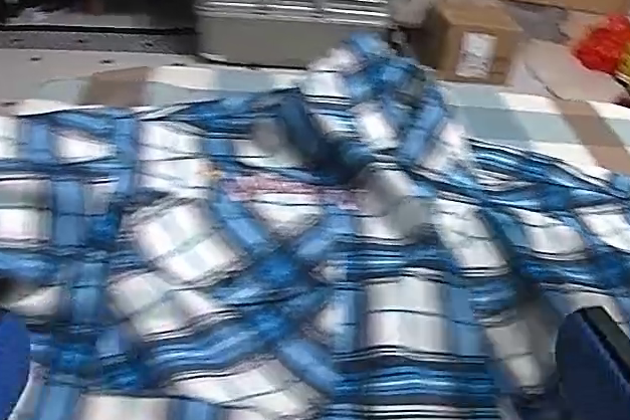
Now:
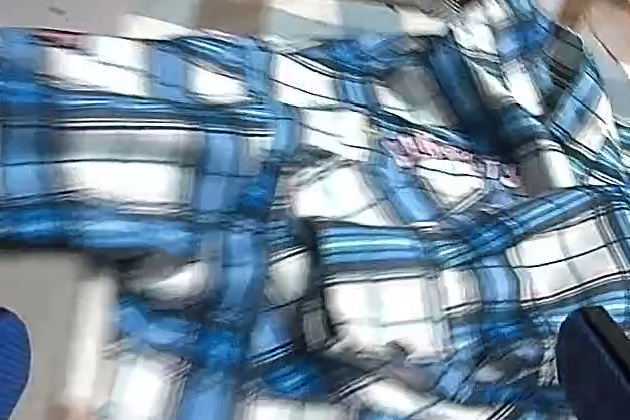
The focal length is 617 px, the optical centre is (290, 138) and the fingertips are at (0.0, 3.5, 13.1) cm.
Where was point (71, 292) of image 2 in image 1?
out of view
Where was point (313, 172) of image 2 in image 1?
[153, 210]
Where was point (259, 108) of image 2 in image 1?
[111, 162]
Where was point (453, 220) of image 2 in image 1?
[284, 242]
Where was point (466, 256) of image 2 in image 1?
[298, 271]
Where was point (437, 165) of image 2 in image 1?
[274, 198]
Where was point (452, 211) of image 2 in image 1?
[283, 234]
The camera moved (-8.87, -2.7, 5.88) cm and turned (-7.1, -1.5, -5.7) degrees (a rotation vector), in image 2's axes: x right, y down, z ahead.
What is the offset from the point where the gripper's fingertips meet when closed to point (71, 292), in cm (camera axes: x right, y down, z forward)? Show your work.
Match in image 1: out of view, so can't triangulate
Depth ≈ 23.0 cm
Right of the camera ≈ -8.7 cm
Down from the camera ≈ 6.2 cm
From the fingertips = (right, down, depth) - fingertips = (-8.7, 6.2, 23.0) - (0.0, 3.5, 13.1) = (-8.7, 2.7, 9.9) cm
Would closing now pinch that exact spot? no
